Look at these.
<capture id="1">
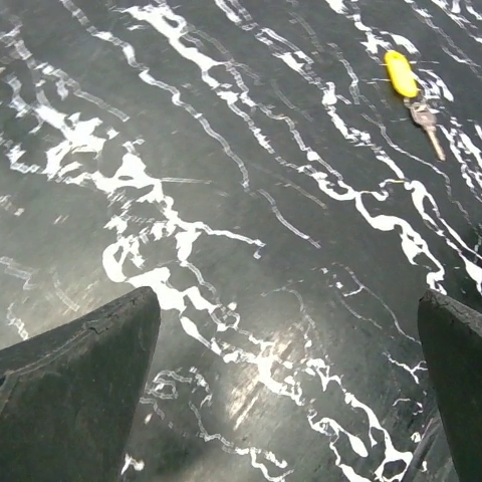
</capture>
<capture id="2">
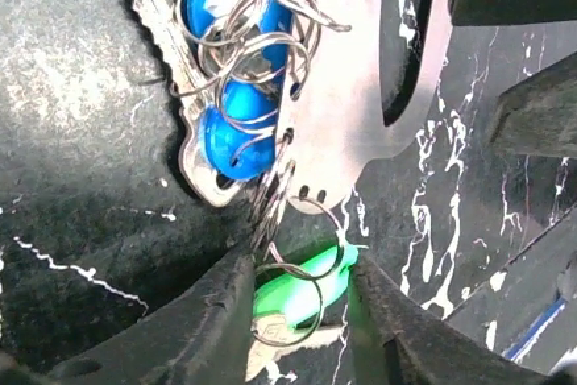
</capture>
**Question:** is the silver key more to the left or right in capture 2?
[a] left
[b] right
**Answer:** [a] left

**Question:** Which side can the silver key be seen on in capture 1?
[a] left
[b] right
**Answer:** [b] right

